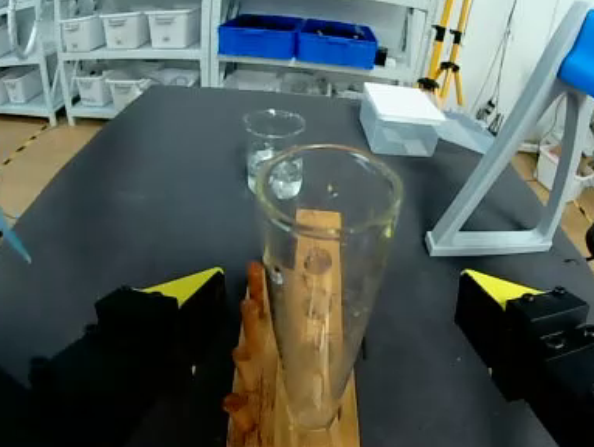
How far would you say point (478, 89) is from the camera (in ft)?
6.803

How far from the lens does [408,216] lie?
1.171ft

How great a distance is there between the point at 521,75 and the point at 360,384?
2.747 meters

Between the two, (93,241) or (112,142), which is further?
(112,142)

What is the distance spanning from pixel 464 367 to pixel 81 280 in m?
0.338

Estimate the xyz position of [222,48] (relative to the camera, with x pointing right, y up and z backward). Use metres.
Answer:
(-0.424, 0.895, -1.526)

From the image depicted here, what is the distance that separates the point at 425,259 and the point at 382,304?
0.075m

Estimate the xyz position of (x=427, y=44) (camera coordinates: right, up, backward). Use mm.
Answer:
(677, 933, -1436)

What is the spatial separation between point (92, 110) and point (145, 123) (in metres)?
1.923

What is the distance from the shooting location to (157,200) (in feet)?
1.153

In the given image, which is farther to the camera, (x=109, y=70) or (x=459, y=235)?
(x=109, y=70)

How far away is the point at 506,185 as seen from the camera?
0.408 metres

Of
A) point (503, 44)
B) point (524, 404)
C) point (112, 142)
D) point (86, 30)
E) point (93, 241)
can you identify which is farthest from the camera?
point (503, 44)

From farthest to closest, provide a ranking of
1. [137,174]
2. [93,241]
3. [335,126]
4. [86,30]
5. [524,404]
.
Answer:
[86,30]
[335,126]
[137,174]
[93,241]
[524,404]

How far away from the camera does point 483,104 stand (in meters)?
2.155

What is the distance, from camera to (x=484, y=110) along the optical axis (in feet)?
7.040

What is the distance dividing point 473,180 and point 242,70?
1.946 m

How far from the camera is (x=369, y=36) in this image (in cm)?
165.4

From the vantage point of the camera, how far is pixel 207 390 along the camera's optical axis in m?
0.207

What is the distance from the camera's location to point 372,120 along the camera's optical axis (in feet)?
1.458

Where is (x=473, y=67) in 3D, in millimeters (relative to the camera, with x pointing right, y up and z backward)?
(1301, 1123, -1960)

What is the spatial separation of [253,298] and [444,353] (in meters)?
0.156

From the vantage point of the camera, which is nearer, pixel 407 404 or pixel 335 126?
pixel 407 404
